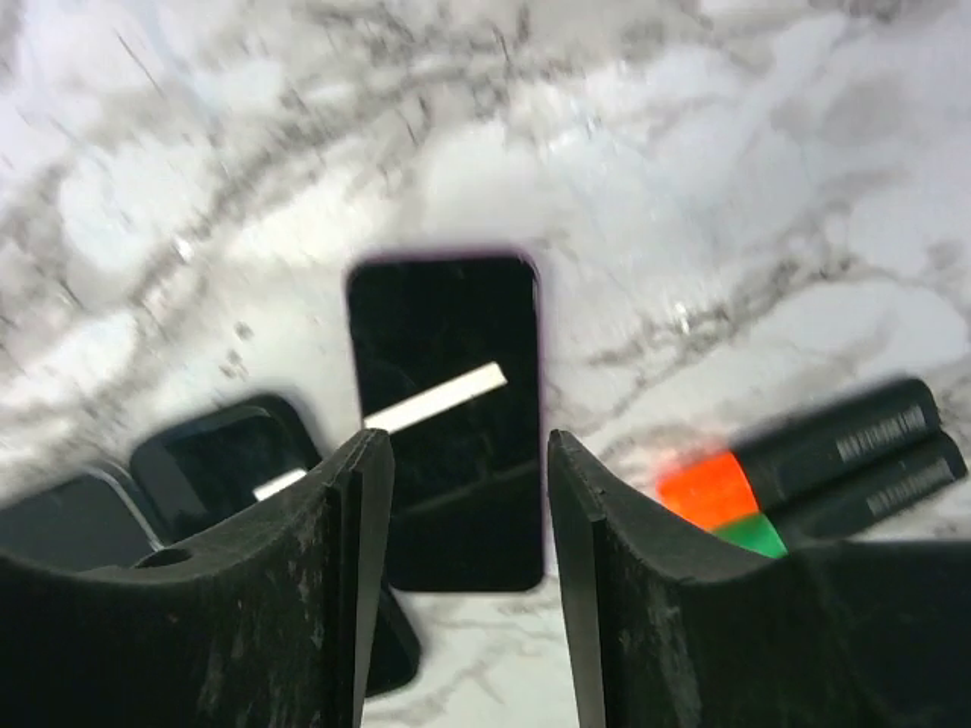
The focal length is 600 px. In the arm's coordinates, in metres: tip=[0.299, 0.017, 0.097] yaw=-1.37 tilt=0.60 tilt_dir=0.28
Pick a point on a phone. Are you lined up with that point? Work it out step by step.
Phone: pixel (443, 326)
Going straight down, the gripper lands at: (487, 362)
Gap right in the picture ≈ -0.016 m
Gap up in the picture ≈ 0.015 m
Picture right, in the arm's axes = (cos(yaw), sin(yaw)) = (cos(-1.37), sin(-1.37)) = (0.199, -0.980)
Picture up, in the arm's axes = (-sin(yaw), cos(yaw)) = (0.980, 0.199)
Move = gap right × picture right + gap up × picture up = -0.016 × (0.199, -0.980) + 0.015 × (0.980, 0.199) = (0.012, 0.019) m
Target = tip + move = (0.299, 0.017) + (0.012, 0.019) = (0.311, 0.036) m
Length of the move = √(0.012² + 0.019²) = 0.022 m
Lined up (within 0.02 m)? 0.022 ≥ 0.02, so no
